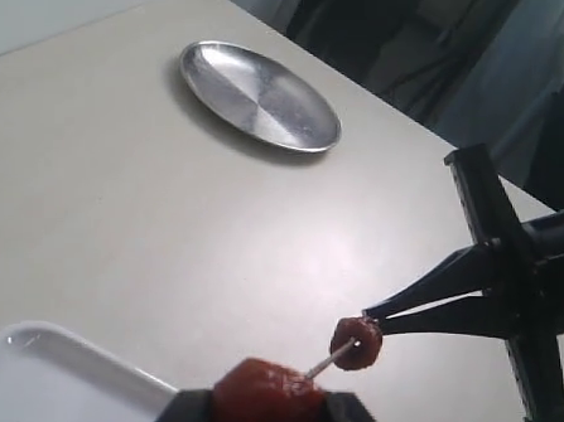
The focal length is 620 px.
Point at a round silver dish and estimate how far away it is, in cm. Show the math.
Location: (264, 100)
Edge pixels: (181, 54), (338, 139)
Apparent span = √((338 - 181)² + (139 - 54)²) = 179 px
Actual span ≈ 19.7 cm
Distance from the camera = focal length × actual span / apparent span = 620 × 19.7 / 179 = 68.2 cm
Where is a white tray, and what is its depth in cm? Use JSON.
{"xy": [37, 417], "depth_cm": 34.1}
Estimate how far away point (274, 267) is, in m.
0.521
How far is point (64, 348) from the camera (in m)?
0.374
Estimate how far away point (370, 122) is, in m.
0.811
